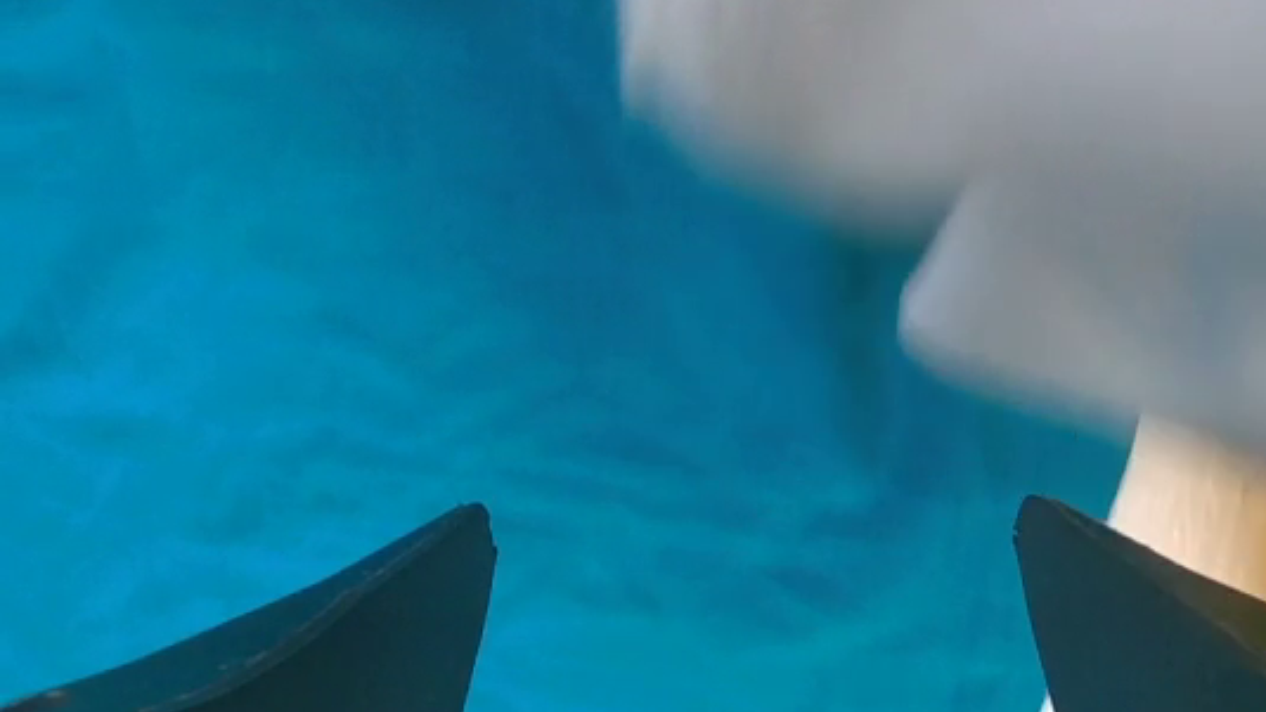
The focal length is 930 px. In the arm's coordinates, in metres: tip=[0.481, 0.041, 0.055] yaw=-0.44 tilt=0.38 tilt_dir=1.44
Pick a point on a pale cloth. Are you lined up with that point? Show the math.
Pale cloth: at (1113, 98)
Where the gripper would land: (778, 402)
Offset right in the picture ≈ 0.054 m
Offset up in the picture ≈ 0.061 m
Picture right, in the arm's axes = (cos(yaw), sin(yaw)) = (cos(-0.44), sin(-0.44)) = (0.905, -0.426)
Picture up, in the arm's axes = (-sin(yaw), cos(yaw)) = (0.426, 0.905)
Move = offset right × picture right + offset up × picture up = 0.054 × (0.905, -0.426) + 0.061 × (0.426, 0.905) = (0.075, 0.032) m
Goal = tip + move = (0.481, 0.041) + (0.075, 0.032) = (0.556, 0.073) m
Distance to move = √(0.075² + 0.032²) = 0.082 m
Lined up (within 0.02 m)? 0.082 ≥ 0.02, so no
